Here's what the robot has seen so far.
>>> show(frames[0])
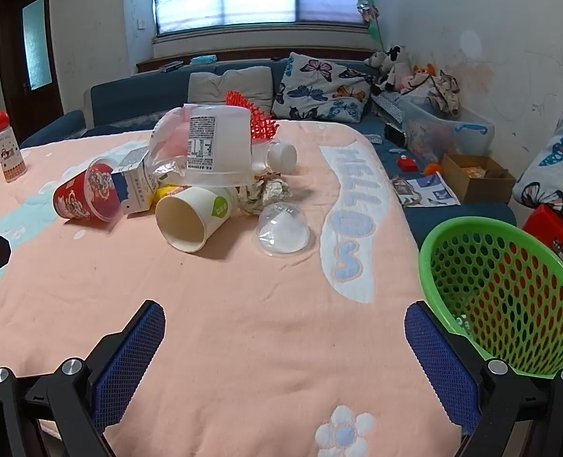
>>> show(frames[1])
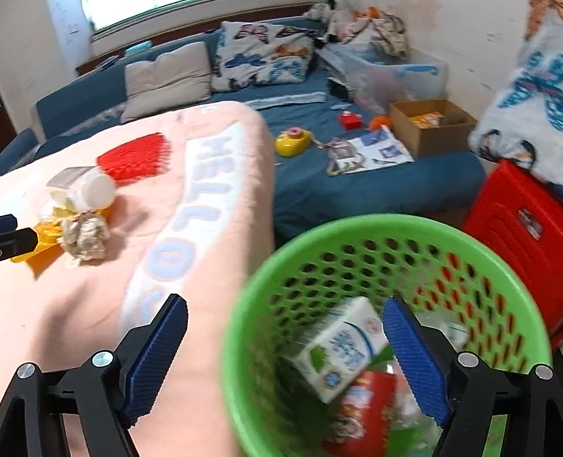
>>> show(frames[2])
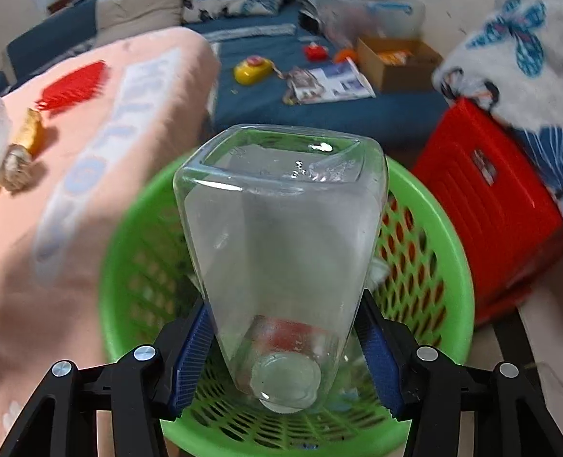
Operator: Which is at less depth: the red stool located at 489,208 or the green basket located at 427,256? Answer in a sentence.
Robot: The green basket sits closer.
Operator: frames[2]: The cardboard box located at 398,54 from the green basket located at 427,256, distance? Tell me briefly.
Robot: Around 938 mm, point to point.
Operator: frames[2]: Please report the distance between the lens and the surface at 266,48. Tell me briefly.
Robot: Around 1000 mm.
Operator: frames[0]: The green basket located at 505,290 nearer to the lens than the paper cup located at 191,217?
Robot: No
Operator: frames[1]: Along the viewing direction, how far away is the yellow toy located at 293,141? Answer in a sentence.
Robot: It's 946 mm away.
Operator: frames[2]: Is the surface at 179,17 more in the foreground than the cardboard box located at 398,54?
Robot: No
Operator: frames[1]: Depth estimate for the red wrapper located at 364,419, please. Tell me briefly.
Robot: 249 mm.
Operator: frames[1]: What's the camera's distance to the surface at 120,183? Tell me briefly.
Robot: Approximately 393 mm.
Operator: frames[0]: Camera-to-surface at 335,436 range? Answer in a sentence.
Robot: The depth is 166 mm.
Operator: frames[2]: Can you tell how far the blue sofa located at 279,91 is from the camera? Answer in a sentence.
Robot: The blue sofa located at 279,91 sits about 820 mm away.
